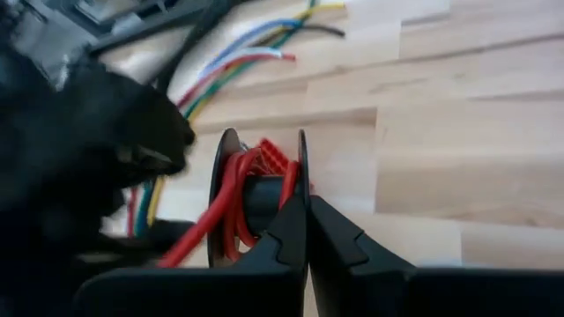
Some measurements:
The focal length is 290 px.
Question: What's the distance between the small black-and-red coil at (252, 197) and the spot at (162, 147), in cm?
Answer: ~4.3 cm

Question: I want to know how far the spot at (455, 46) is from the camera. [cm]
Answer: Roughly 22.2 cm.

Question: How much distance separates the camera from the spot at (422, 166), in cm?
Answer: It's roughly 19.9 cm from the lens.

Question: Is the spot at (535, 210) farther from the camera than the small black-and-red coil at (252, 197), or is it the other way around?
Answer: My answer is the spot at (535, 210).

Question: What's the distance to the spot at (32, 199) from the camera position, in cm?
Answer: Maybe 10.5 cm.

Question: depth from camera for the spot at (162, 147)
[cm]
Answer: Somewhere near 11.8 cm.

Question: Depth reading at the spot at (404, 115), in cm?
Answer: 22.0 cm or so.

